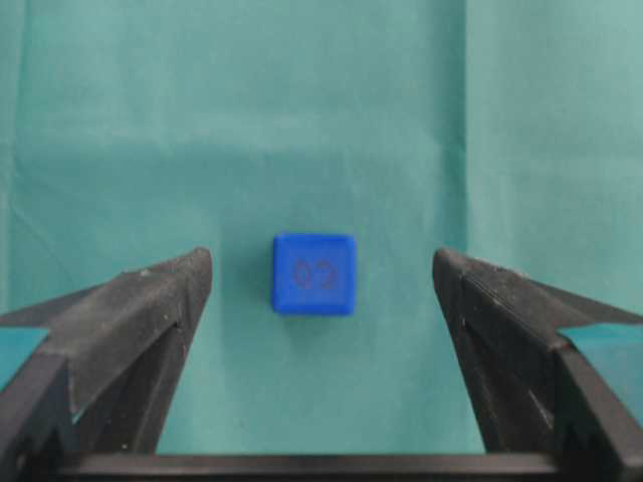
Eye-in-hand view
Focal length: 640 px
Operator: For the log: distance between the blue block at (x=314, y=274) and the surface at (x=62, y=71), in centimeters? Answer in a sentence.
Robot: In the real scene, the blue block at (x=314, y=274) and the surface at (x=62, y=71) are separated by 18.0 centimeters, point to point.
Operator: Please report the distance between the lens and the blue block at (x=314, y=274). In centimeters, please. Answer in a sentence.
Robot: The camera sees the blue block at (x=314, y=274) at a depth of 30.0 centimeters.
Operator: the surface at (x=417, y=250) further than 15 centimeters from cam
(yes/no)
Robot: yes
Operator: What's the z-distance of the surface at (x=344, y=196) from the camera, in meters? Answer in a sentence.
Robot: The surface at (x=344, y=196) is at a depth of 0.346 meters.
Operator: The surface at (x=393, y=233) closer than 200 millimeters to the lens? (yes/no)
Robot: no
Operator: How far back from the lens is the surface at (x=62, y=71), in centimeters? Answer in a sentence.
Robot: The surface at (x=62, y=71) appears at a camera distance of 34.6 centimeters.
